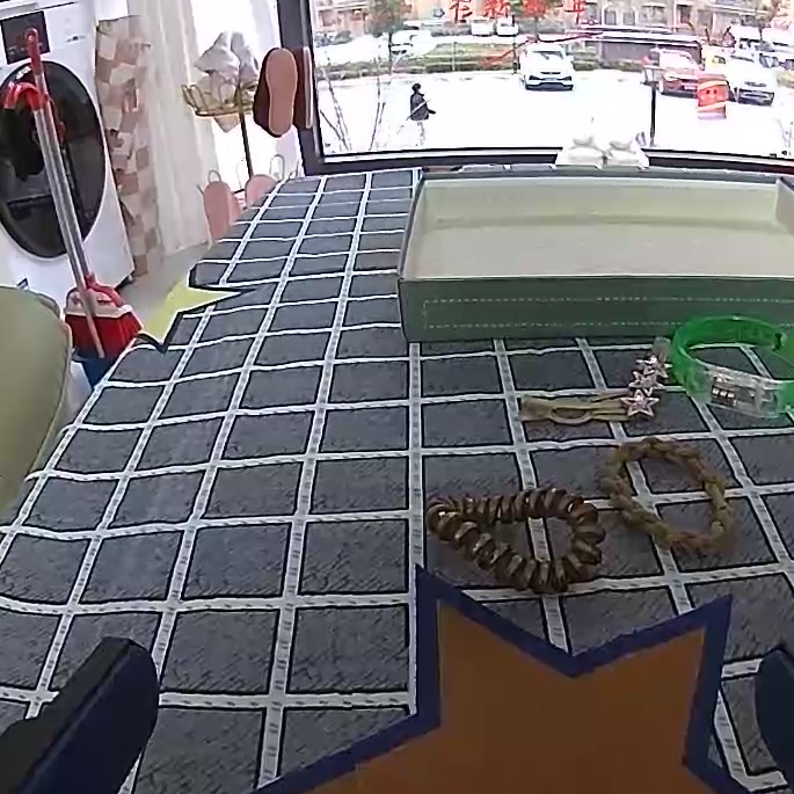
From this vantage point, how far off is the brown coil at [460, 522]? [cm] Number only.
23.3
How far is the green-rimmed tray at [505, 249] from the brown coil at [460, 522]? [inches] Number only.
10.9
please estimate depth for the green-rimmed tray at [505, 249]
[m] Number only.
0.463
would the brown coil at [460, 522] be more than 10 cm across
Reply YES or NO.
NO
